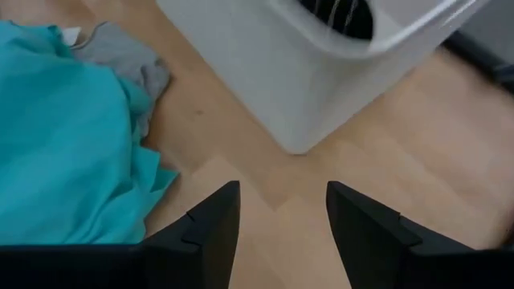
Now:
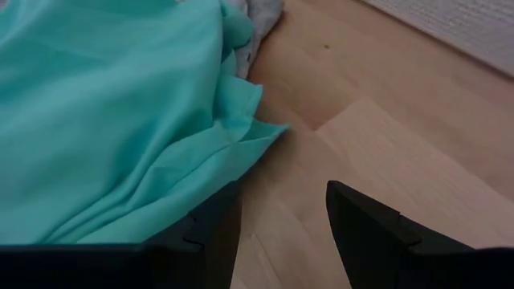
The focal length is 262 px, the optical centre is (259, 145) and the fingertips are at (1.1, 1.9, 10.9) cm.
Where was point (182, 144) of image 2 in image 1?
[117, 200]
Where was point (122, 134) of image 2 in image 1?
[77, 201]
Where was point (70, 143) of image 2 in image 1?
[44, 212]
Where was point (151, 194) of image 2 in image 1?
[103, 229]
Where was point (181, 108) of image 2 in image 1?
[112, 181]
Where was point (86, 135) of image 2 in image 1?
[54, 206]
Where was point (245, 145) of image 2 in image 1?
[154, 194]
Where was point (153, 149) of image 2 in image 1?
[99, 206]
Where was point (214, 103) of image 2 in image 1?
[130, 169]
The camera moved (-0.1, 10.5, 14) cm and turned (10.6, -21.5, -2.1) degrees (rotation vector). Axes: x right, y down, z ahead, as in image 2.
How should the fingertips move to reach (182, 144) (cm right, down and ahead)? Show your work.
Same point in image 1: (117, 200)
Lens distortion: small
Corrected for the turn = (117, 200) rotated by (-10.6, 21.5, 2.1) degrees = (221, 240)
Parallax in y = 240 - 144 = 96 px
Pixels from centre = 240 - 145 = 95 px
Depth = (focal length * move down - pixels from centre * move ahead) / parallax = (262 * 10.5 - 95 * 14) / 96 = (2751 - 1330) / 96 = 1421 / 96 = 14.8 cm
Right of the camera = (x - centre x) * depth / focal length = (182 - 259) * 14.8 / 262 = -4.3 cm
Down from the camera = (y - centre y) * depth / focal length = (144 - 145) * 14.8 / 262 = -0.1 cm
From the fingertips = (right, down, depth) - fingertips = (-4.3, -0.1, 14.8) - (1.1, 1.9, 10.9) = (-5.4, -2.0, 3.9) cm
Would closing now pinch that exact spot? no
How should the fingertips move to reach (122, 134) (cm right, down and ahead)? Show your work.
Same point in image 1: (77, 201)
Lens distortion: small
Corrected for the turn = (77, 201) rotated by (-10.6, 21.5, 2.1) degrees = (190, 237)
Parallax in y = 237 - 134 = 103 px
Pixels from centre = 237 - 145 = 92 px
Depth = (focal length * move down - pixels from centre * move ahead) / parallax = (262 * 10.5 - 92 * 14) / 103 = (2751 - 1288) / 103 = 1463 / 103 = 14.2 cm
Right of the camera = (x - centre x) * depth / focal length = (122 - 259) * 14.2 / 262 = -7.4 cm
Down from the camera = (y - centre y) * depth / focal length = (134 - 145) * 14.2 / 262 = -0.6 cm
From the fingertips = (right, down, depth) - fingertips = (-7.4, -0.6, 14.2) - (1.1, 1.9, 10.9) = (-8.5, -2.5, 3.3) cm
Would closing now pinch that exact spot? no
